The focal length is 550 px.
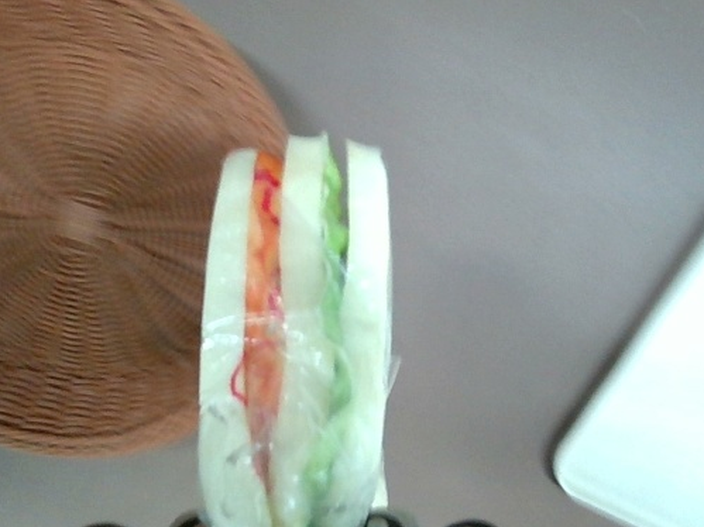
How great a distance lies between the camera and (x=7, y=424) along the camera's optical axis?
0.34 m

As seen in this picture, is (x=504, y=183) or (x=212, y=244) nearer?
(x=212, y=244)

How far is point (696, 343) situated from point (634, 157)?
0.15m

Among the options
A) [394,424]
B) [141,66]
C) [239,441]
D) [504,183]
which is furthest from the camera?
[394,424]

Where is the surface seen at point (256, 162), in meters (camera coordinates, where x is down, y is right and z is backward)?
(-0.026, -0.024, -0.142)

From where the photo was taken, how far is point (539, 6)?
1.164 ft

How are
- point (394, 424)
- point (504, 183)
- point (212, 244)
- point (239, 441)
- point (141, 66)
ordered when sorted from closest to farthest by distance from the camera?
point (239, 441) → point (212, 244) → point (141, 66) → point (504, 183) → point (394, 424)

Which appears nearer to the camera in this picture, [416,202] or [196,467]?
[416,202]

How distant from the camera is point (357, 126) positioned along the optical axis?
0.37 metres

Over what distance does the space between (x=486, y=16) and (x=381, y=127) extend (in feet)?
0.32

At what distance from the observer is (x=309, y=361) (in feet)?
0.38

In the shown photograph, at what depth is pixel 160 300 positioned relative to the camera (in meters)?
0.38

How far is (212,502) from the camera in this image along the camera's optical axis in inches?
4.22

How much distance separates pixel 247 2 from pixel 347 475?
0.33 metres

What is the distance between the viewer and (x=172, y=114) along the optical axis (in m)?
0.36

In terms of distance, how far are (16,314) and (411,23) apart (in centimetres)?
32.5

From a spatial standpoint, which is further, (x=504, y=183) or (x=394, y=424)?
(x=394, y=424)

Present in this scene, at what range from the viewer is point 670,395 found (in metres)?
0.40

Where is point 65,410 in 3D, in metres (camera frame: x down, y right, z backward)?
(0.095, -0.184, -0.355)

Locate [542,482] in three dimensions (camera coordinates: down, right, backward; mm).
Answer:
(173, 150, -416)

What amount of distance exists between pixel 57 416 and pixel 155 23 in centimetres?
25.0

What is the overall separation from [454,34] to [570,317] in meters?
0.21

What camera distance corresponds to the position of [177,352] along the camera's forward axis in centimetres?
38.0
